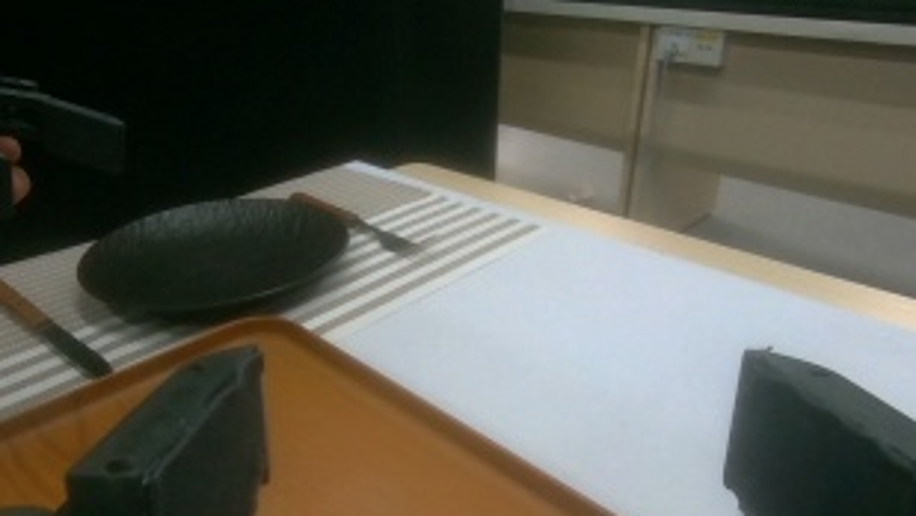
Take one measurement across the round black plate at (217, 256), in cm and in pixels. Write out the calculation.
Physical size ≈ 20.4 cm
Edge pixels: (77, 273), (348, 240)
Apparent size = √((348 - 77)² + (273 - 240)²) = 273 px
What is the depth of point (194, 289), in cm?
49.5
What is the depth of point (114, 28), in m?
0.663
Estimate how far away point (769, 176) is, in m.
1.084
